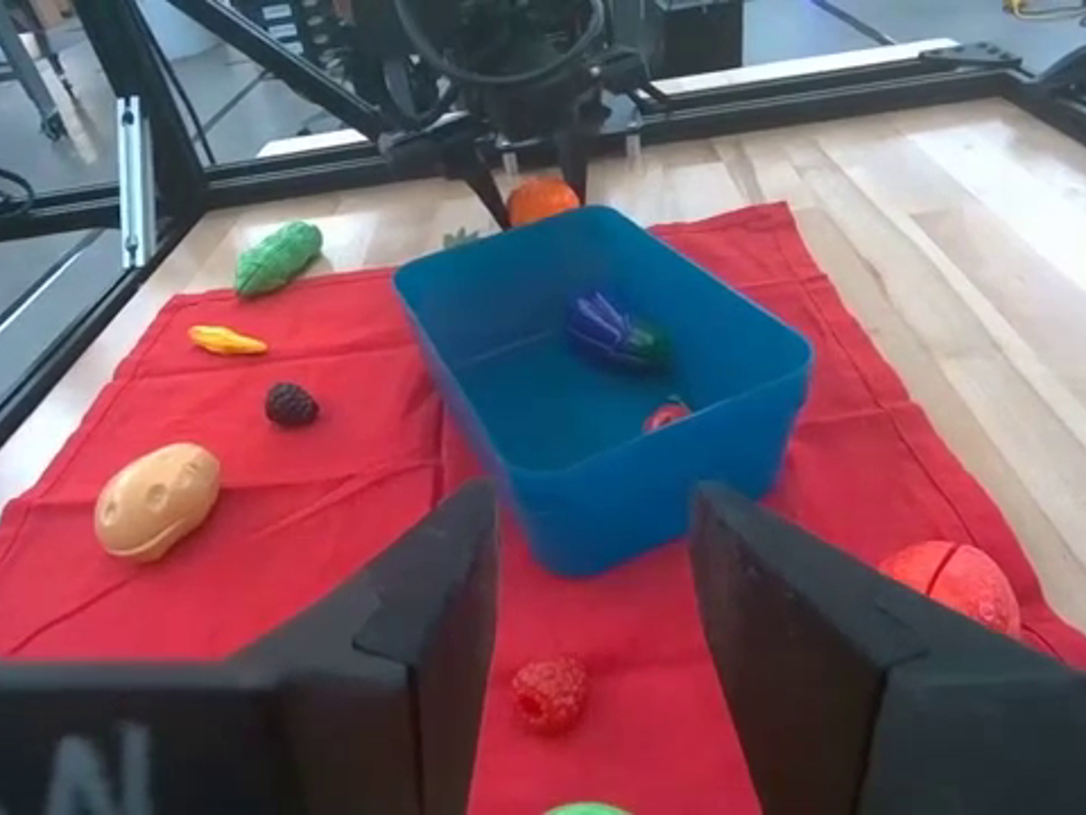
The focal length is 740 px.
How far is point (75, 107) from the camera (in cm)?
372.2
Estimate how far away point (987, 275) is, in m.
0.418
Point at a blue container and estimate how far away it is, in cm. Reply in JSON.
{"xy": [598, 388], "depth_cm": 39.1}
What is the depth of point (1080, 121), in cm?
53.8
